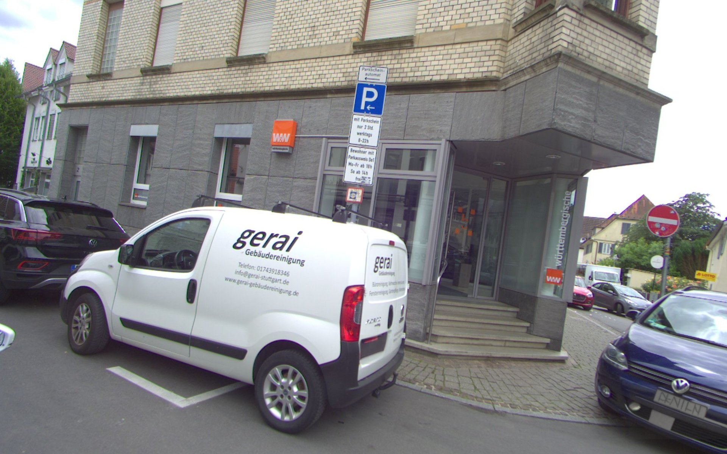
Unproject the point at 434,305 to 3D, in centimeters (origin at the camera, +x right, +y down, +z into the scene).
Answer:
(105, 99, 562)

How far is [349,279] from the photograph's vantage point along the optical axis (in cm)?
290

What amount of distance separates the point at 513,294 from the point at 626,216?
59.6 metres

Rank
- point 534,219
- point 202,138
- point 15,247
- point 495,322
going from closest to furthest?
point 15,247
point 495,322
point 534,219
point 202,138

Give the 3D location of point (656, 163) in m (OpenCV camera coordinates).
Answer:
(4.09, -1.00, 5.25)

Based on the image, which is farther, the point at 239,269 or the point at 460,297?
the point at 460,297

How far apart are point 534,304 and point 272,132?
5762 millimetres

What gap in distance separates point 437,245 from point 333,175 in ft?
7.34

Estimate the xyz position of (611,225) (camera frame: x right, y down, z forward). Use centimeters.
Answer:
(3675, -165, 5569)

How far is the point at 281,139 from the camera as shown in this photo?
700 centimetres

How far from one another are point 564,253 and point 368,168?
4704mm

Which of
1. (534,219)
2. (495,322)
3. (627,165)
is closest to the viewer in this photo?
(627,165)

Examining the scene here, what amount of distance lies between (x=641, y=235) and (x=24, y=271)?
51640 millimetres

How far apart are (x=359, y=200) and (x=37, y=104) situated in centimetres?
2377

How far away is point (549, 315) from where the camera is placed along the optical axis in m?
6.52

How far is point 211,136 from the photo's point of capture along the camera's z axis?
800 cm

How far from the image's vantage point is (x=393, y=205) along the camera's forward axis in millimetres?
17766

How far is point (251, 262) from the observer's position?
126 inches

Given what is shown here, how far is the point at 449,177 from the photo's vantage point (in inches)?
236

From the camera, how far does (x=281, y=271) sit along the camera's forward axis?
3.09 metres

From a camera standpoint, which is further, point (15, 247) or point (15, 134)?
point (15, 134)

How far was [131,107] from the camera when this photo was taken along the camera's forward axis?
9.39 meters
